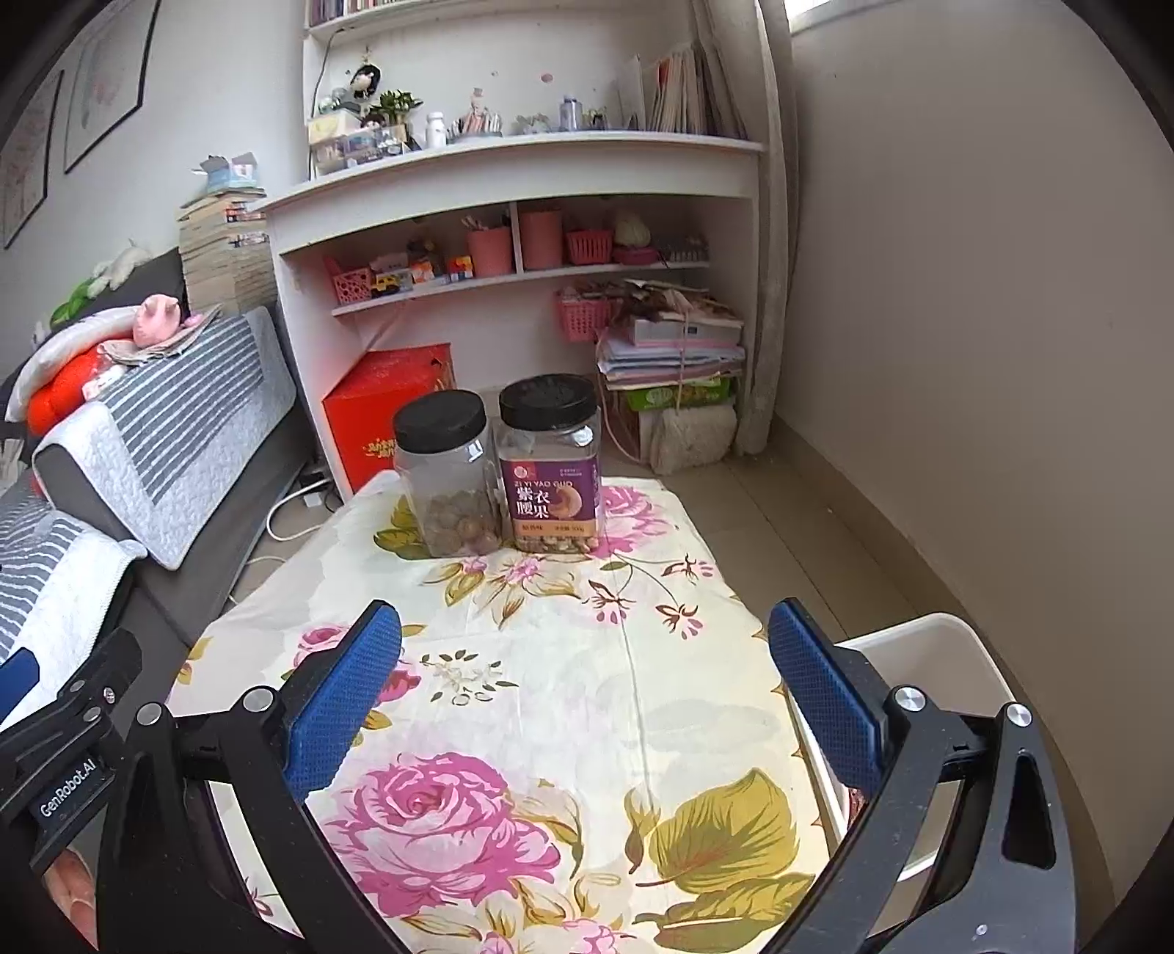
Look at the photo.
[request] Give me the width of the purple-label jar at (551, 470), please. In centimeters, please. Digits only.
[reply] 9.4
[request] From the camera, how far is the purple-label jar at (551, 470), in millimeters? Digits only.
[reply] 419
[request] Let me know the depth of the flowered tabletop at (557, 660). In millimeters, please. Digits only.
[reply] 365
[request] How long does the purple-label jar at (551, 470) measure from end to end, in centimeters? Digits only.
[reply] 18.5
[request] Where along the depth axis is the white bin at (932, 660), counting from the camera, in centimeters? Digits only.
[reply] 34.8
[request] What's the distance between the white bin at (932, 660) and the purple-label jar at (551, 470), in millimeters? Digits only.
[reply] 454
